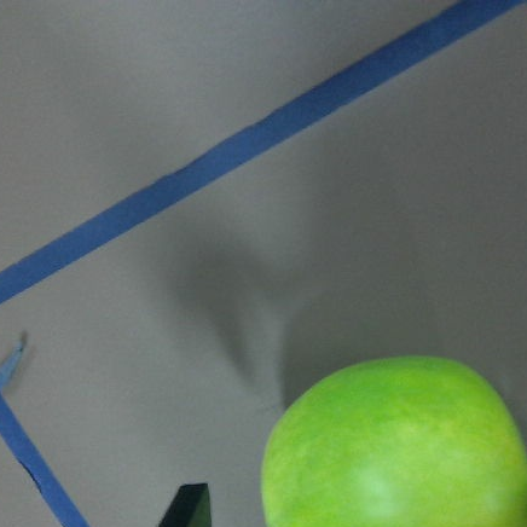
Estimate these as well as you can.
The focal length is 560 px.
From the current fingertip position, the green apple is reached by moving 0.4 centimeters to the right, 1.1 centimeters up and 1.1 centimeters back.
